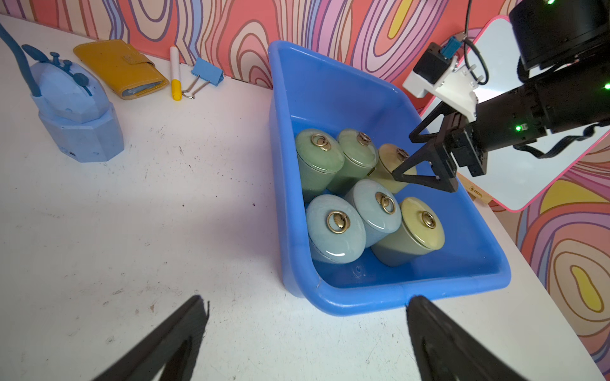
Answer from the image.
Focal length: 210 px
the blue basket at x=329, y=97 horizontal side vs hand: Right.
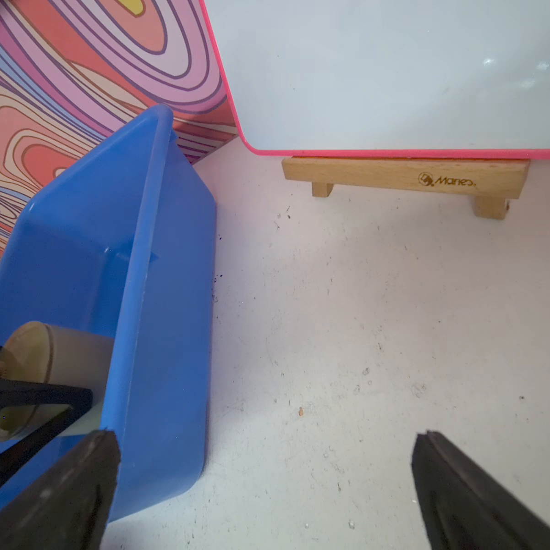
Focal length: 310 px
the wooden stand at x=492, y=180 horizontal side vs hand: Right.
